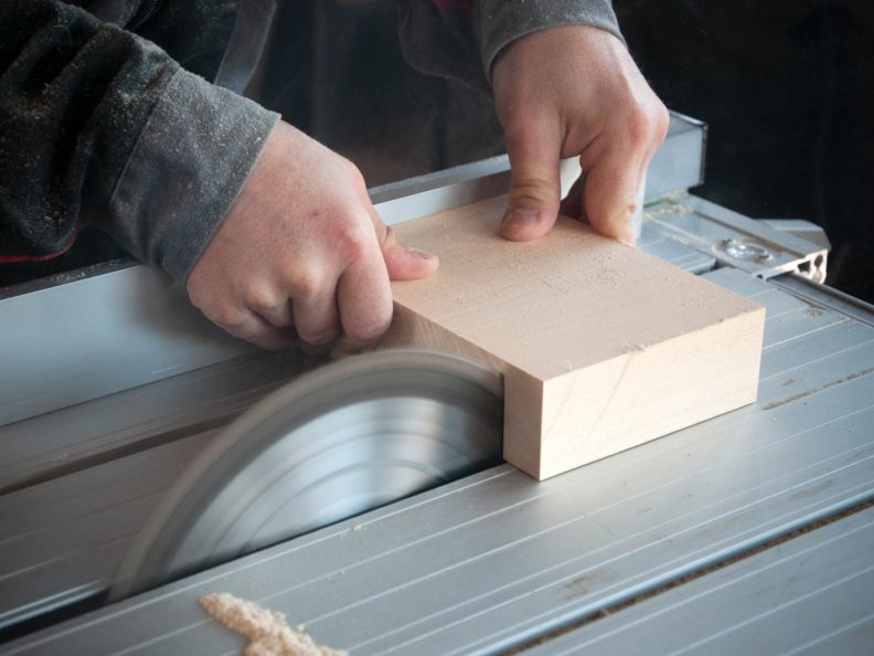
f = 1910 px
Question: teleop here, will the wooden block at column 578, row 335 fit between the pads at 10 centimetres open?
Answer: No

Question: Estimate the actual length of the wooden block at column 578, row 335. Answer in cm.
Answer: 19.1 centimetres

Question: What is the depth value of the metal extrusion profile at column 61, row 344, in cm?
Answer: 97.5 centimetres

